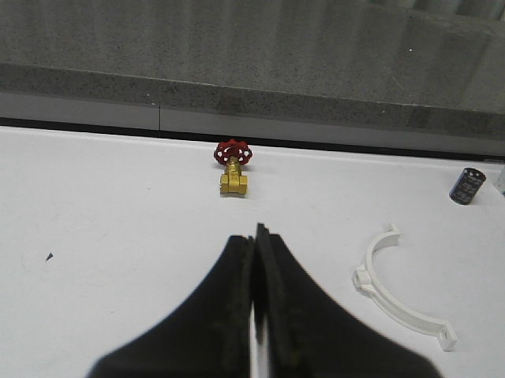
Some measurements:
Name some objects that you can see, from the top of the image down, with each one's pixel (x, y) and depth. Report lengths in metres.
- brass valve with red handle: [232, 153]; 0.528 m
- black cylinder: [471, 179]; 0.524 m
- white curved plastic part: [364, 278]; 0.405 m
- small black plastic piece: [207, 335]; 0.067 m
- small black plastic piece: [310, 335]; 0.068 m

